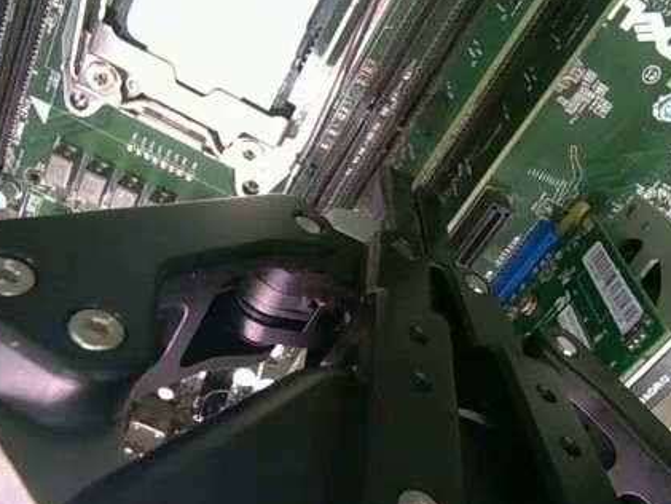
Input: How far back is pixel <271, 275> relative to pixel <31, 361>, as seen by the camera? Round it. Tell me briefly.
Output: That's about 2 inches.
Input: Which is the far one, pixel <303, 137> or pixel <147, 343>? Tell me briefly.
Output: The farther one is pixel <303, 137>.
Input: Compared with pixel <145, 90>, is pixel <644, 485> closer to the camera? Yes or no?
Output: yes
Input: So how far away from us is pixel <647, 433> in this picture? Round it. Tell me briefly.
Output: I'd say 4 inches.
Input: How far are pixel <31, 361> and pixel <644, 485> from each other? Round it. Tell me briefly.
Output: Approximately 4 inches.
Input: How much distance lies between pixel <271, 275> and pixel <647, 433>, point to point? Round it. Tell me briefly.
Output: They're about 3 inches apart.
